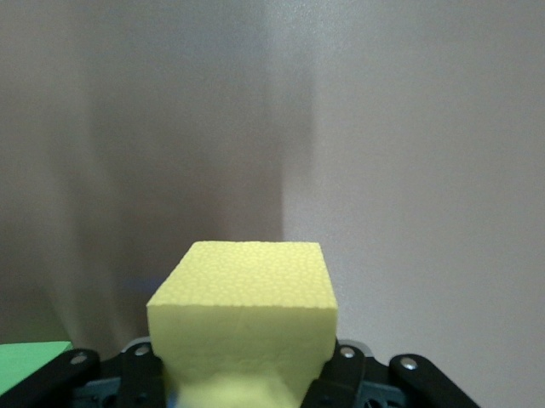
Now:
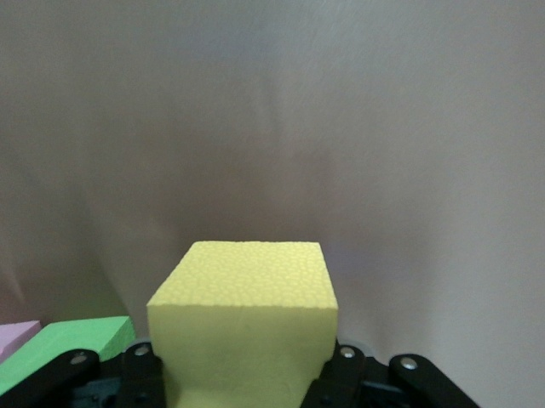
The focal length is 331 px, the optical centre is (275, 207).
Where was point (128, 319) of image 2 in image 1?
[69, 344]
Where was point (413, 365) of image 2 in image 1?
on the gripper
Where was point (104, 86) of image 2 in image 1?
[59, 145]
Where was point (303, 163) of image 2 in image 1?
[230, 223]
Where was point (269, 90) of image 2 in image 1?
[204, 161]
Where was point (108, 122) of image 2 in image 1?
[61, 175]
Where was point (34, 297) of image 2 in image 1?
out of view
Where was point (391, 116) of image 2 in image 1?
[304, 191]
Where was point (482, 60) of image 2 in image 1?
[378, 153]
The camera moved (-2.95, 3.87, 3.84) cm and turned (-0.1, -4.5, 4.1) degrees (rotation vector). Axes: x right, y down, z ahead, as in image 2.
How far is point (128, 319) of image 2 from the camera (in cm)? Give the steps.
In image 1: (69, 344)
Lens distortion: small
Corrected for the turn = (69, 344) rotated by (0.1, 4.5, -4.1) degrees = (113, 350)
Shift in y = 350 - 319 = 31 px
Pixels from centre = 350 - 207 = 143 px
Depth = (focal length * move down - pixels from centre * move ahead) / shift = (331 * 3.87 - 143 * 3.84) / 31 = (1280.97 - 549.12) / 31 = 731.85 / 31 = 23.6 cm
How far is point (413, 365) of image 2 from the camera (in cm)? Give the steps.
In image 1: it moves with the camera, so can't triangulate
Depth by eye ~ 10.5 cm
